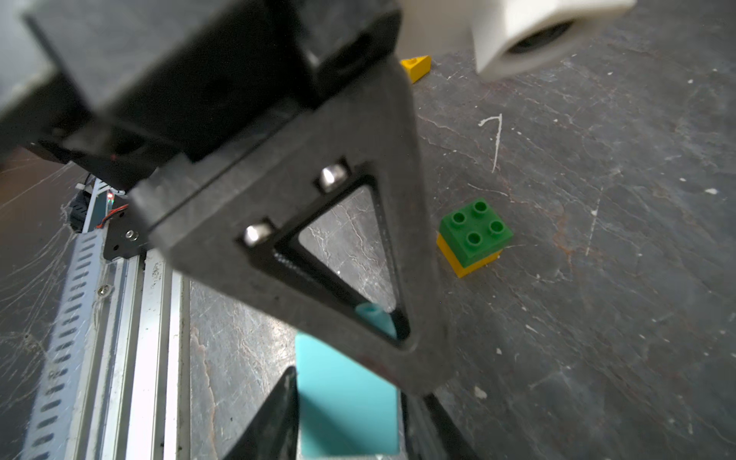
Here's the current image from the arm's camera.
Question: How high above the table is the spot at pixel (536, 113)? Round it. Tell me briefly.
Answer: Its height is 0 cm.

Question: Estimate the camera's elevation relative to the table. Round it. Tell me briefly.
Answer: The camera is at 20 cm.

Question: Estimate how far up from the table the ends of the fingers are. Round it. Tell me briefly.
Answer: I'd estimate 9 cm.

